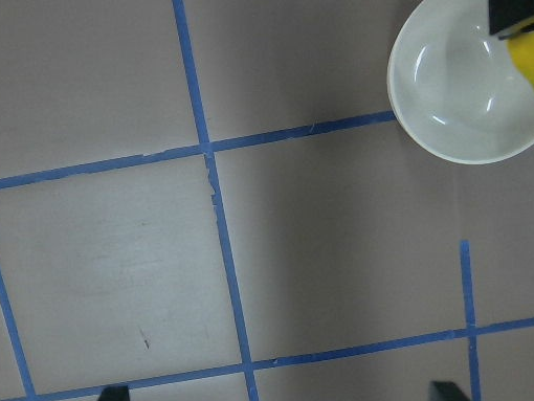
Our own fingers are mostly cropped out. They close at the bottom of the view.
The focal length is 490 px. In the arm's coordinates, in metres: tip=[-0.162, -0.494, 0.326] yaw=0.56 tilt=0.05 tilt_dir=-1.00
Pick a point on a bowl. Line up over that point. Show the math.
Bowl: pixel (462, 102)
Going straight down, the gripper lands at: (252, 221)
Offset right in the image ~ 0.199 m
Offset up in the image ~ 0.111 m
Image right, in the arm's axes = (cos(yaw), sin(yaw)) = (cos(0.56), sin(0.56)) = (0.847, 0.531)
Image up, in the arm's axes = (-sin(yaw), cos(yaw)) = (-0.531, 0.847)
Move = offset right * image right + offset up * image up = 0.199 * (0.847, 0.531) + 0.111 * (-0.531, 0.847) = (0.110, 0.200) m
New position = tip + move = (-0.162, -0.494) + (0.110, 0.200) = (-0.052, -0.294) m
Distance to move = sqrt(0.110**2 + 0.200**2) = 0.228 m
Lined up already (within 0.02 m)? 0.228 >= 0.02, so no
